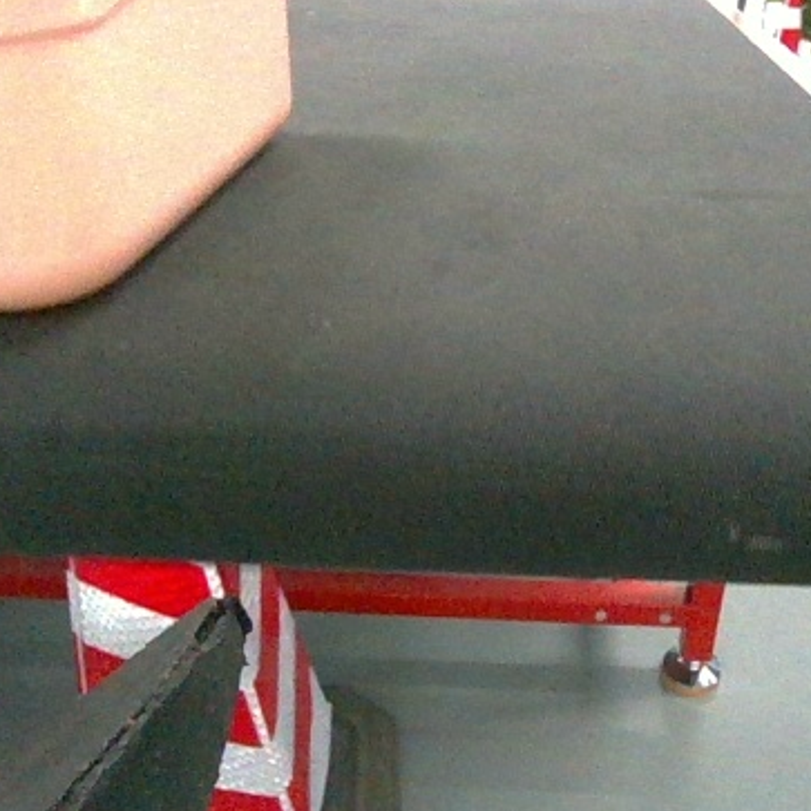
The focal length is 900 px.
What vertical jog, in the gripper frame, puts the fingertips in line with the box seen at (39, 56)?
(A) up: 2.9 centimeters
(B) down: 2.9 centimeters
A
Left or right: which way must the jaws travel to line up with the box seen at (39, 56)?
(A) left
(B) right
A
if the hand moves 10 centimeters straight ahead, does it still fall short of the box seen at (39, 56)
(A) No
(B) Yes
B
